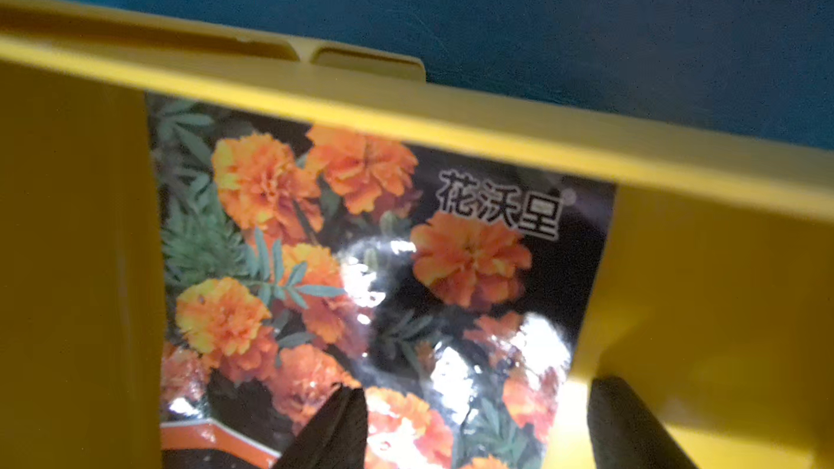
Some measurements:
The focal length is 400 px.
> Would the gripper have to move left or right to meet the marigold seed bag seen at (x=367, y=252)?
left
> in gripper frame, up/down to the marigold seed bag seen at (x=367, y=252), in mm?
up by 28
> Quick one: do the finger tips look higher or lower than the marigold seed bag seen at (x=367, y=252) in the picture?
lower
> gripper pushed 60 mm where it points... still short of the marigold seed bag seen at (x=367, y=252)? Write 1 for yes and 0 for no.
0
